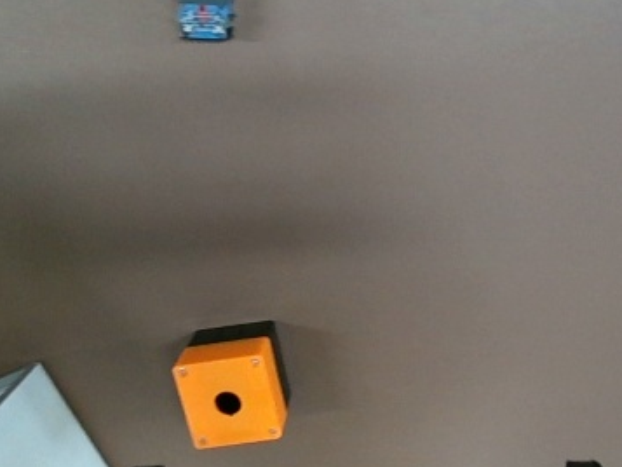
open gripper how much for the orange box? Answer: approx. 8.4 cm
